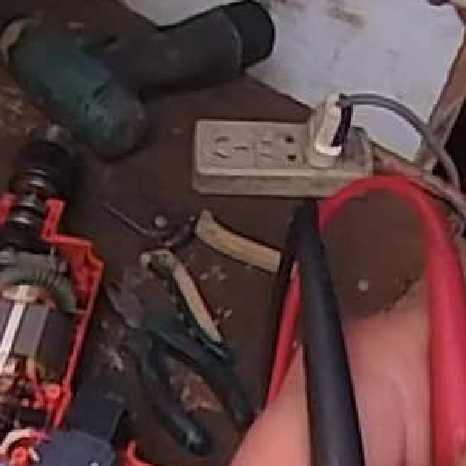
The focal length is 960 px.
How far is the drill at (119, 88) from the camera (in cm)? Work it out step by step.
Edges: (0, 56), (275, 34)
Actual size across the view ≈ 23.1 cm
Size in the image = √((275 - 0)² + (56 - 34)²) = 276 px
Distance = focal length × actual size / size in the image = 960 × 23.1 / 276 = 80.3 cm
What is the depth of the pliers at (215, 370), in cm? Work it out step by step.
Edges: (123, 285), (203, 456)
Actual size across the view ≈ 12.0 cm
Size in the image = √((203 - 123)² + (456 - 285)²) = 189 px
Distance = focal length × actual size / size in the image = 960 × 12.0 / 189 = 61.0 cm
